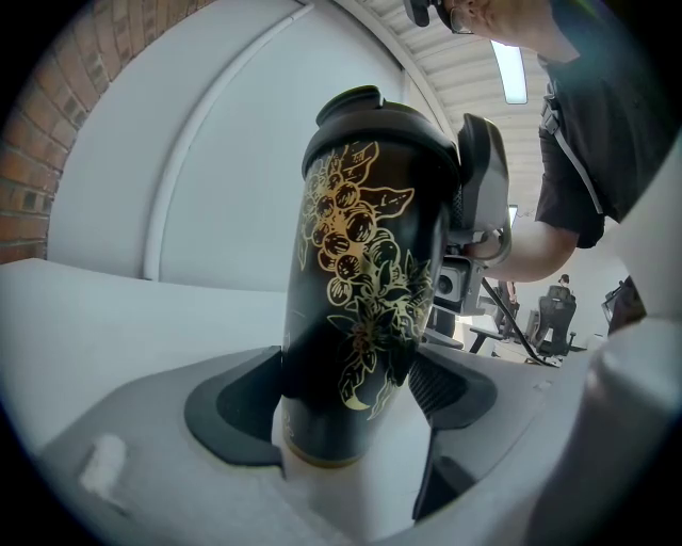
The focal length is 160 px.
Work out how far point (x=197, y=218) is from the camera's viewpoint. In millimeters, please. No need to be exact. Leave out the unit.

336

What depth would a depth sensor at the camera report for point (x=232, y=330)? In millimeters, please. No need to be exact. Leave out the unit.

214

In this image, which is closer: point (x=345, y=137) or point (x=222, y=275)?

point (x=345, y=137)

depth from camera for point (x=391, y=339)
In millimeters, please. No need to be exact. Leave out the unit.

73

